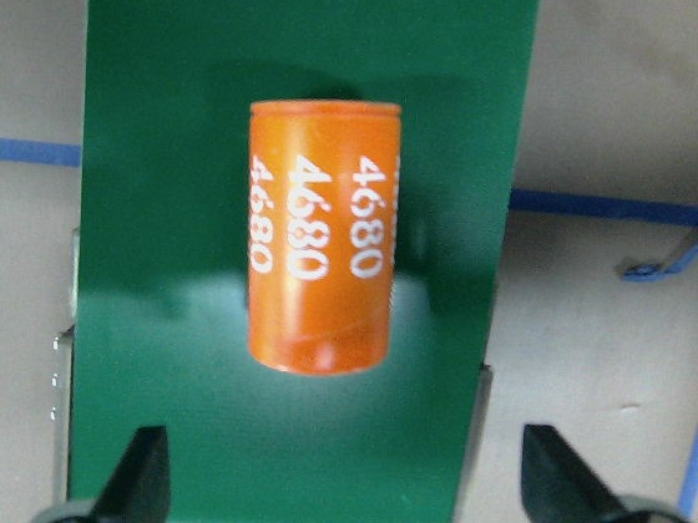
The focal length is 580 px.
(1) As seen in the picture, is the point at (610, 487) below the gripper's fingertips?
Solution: Yes.
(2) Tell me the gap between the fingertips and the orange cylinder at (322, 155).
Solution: 7.8 cm.
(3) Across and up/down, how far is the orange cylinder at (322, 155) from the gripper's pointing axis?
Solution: 0.7 cm to the left, then 7.7 cm up.
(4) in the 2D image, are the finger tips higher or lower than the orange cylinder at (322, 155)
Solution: Lower.
